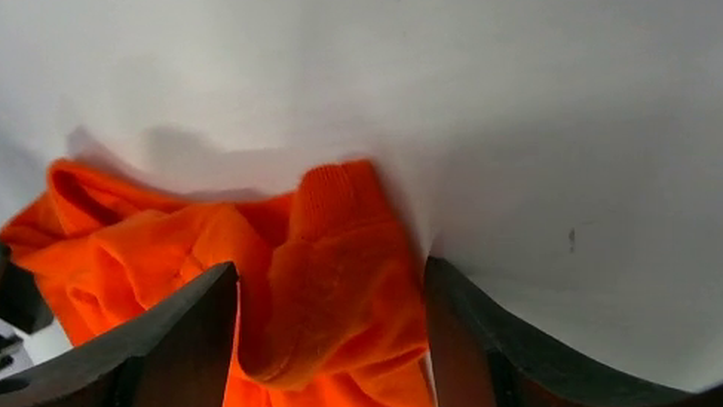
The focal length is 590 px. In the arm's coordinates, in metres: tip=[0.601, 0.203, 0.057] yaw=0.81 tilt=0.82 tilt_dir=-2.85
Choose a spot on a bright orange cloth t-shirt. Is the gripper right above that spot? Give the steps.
Bright orange cloth t-shirt: pixel (319, 339)
Spot straight below the gripper: (331, 271)
Offset right in the image ≈ 0.013 m (as if seen from straight overhead; perspective puts the point's pixel left of the landing spot)
Offset up in the image ≈ -0.003 m
Image right, in the arm's axes = (cos(yaw), sin(yaw)) = (cos(0.81), sin(0.81)) = (0.689, 0.724)
Image up, in the arm's axes = (-sin(yaw), cos(yaw)) = (-0.724, 0.689)
Move = offset right × image right + offset up × image up = 0.013 × (0.689, 0.724) + (-0.003) × (-0.724, 0.689) = (0.011, 0.007) m
New position = tip + move = (0.601, 0.203) + (0.011, 0.007) = (0.612, 0.210) m
Length of the move = √(0.011² + 0.007²) = 0.013 m
Lined up (within 0.02 m)? 0.013 < 0.02, so yes
